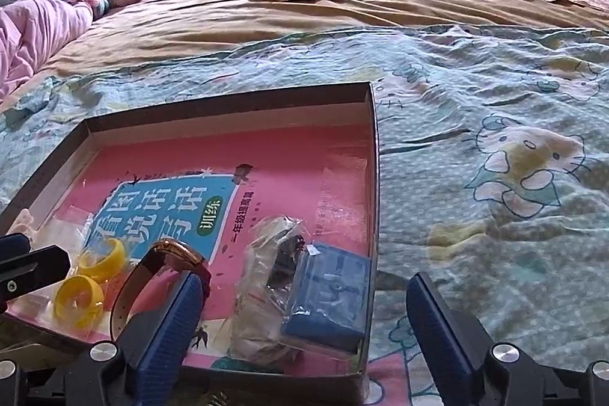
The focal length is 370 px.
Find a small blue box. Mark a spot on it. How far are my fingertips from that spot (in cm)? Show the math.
Where the fingertips would meet: pixel (306, 287), depth ≈ 12.9 cm
Small blue box: pixel (325, 315), depth ≈ 13.1 cm
Forward = object depth − fingertip depth = 13.1 − 12.9 = 0.2 cm
Right of the fingertips ≈ 0.7 cm
Down from the fingertips ≈ 1.1 cm
Total distance = √(forward² + right² + down²) = √(0.2² + 0.7² + 1.1²) = 1.3 cm
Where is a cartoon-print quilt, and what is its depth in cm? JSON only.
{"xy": [582, 190], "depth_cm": 19.5}
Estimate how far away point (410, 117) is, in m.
0.302
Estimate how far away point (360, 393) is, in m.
0.135
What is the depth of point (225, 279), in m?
0.207
